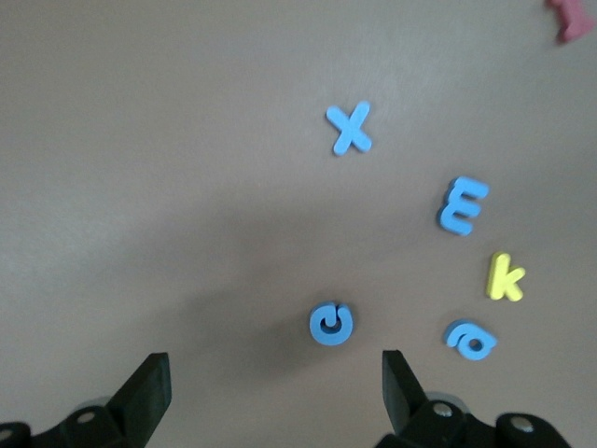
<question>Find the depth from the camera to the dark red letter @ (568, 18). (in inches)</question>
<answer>8.8 inches</answer>
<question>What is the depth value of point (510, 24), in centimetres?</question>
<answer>23.2 centimetres</answer>
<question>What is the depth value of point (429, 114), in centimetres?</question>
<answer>24.3 centimetres</answer>
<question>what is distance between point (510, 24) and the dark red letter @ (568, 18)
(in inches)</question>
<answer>1.2 inches</answer>
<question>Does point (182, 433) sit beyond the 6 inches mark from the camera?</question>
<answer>yes</answer>
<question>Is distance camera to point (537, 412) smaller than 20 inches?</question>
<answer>yes</answer>
